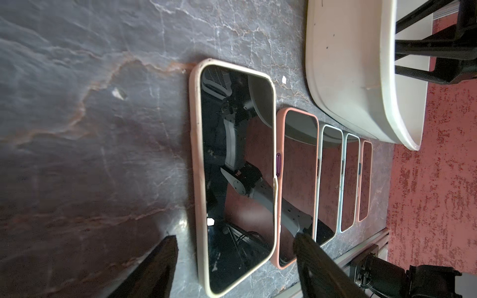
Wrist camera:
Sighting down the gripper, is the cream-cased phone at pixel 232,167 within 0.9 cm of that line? No.
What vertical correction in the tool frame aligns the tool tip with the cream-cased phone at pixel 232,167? 2.1 cm up.
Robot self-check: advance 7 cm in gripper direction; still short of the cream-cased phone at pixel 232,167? No.
